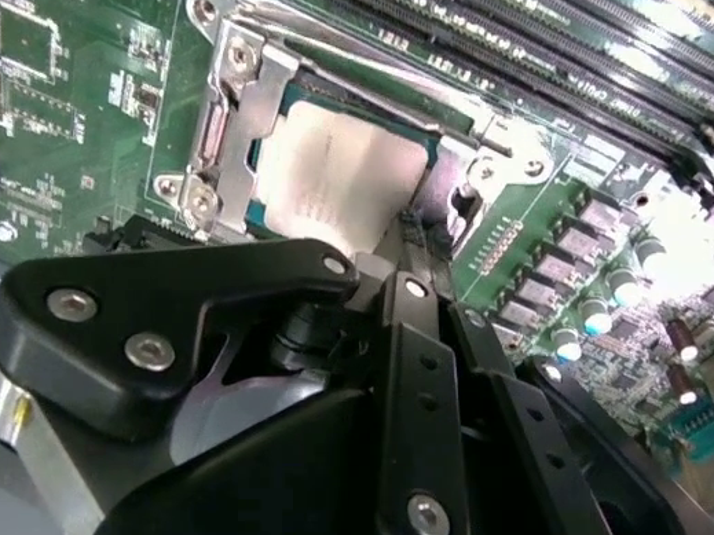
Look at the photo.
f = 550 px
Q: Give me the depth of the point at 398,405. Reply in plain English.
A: 7.8 cm from the camera.
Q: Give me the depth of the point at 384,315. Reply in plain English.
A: 10.6 cm from the camera.
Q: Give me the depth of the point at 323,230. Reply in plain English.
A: 16.9 cm from the camera.
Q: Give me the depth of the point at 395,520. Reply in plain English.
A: 6.0 cm from the camera.
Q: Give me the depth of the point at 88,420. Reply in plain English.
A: 6.9 cm from the camera.
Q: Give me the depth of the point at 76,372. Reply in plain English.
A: 6.8 cm from the camera.
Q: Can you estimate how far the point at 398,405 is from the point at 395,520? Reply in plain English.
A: Around 2.0 cm.
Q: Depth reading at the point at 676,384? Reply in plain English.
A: Roughly 18.0 cm from the viewpoint.
